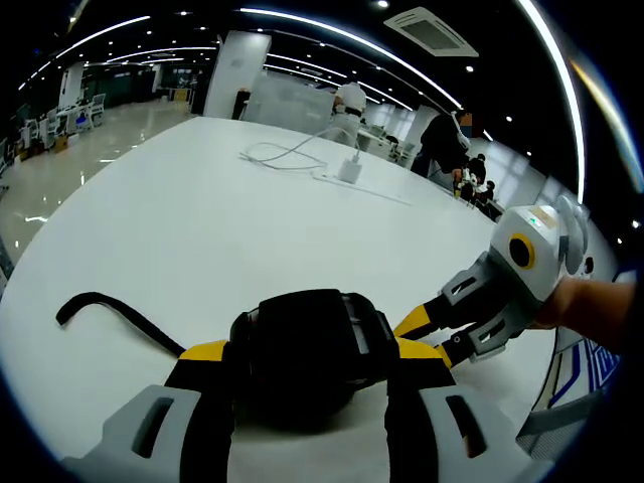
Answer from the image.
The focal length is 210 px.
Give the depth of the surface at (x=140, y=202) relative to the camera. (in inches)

That's 8.3 inches.

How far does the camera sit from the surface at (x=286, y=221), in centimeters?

28.1 centimeters from the camera.

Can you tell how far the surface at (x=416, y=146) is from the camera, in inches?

It's 182.8 inches away.

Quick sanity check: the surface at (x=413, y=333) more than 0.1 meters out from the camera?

Yes

